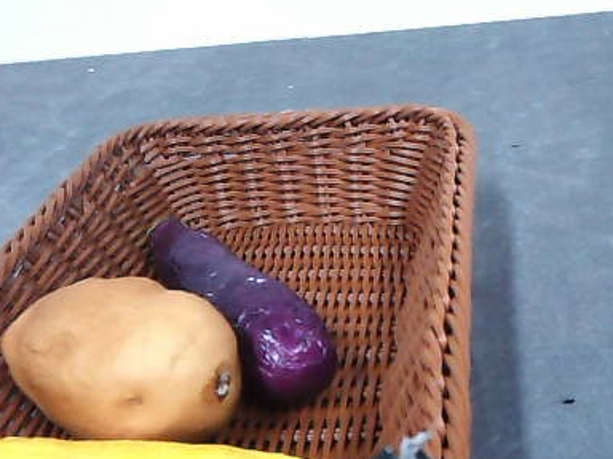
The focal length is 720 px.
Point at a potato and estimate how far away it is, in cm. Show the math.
Location: (122, 359)
Edges: (5, 359), (237, 359)
Size in pixels = 237 - 5 = 232 px
Physical size ≈ 8.0 cm
Distance from the camera = focal length × physical size / size in pixels = 720 × 8.0 / 232 = 24.8 cm
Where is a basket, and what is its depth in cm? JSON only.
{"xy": [342, 201], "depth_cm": 38.8}
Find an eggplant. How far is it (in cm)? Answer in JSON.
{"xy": [289, 353], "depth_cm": 25.7}
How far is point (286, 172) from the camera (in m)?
0.38
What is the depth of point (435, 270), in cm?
26.7
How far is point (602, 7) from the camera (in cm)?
67.5
